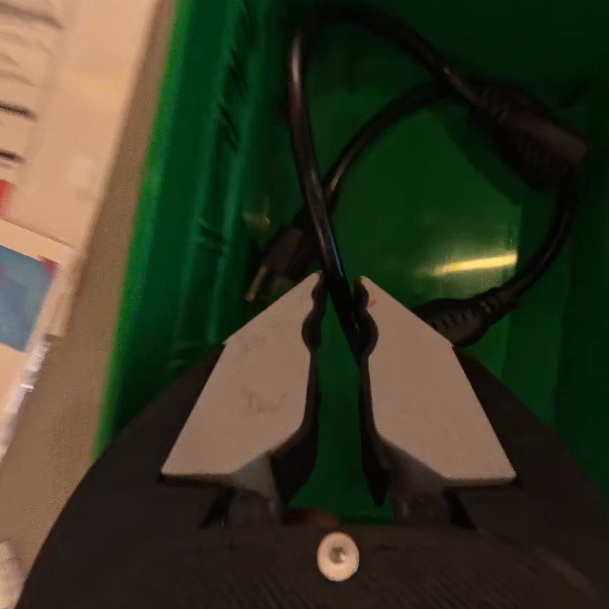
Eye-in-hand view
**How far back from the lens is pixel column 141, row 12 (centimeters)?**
Roughly 22.7 cm.

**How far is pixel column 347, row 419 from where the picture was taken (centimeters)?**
Roughly 20.1 cm.

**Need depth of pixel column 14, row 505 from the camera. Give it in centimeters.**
Roughly 21.3 cm.

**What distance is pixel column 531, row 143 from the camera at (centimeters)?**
Roughly 17.4 cm.

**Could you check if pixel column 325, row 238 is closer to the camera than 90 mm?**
No.

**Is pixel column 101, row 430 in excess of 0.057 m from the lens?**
Yes.

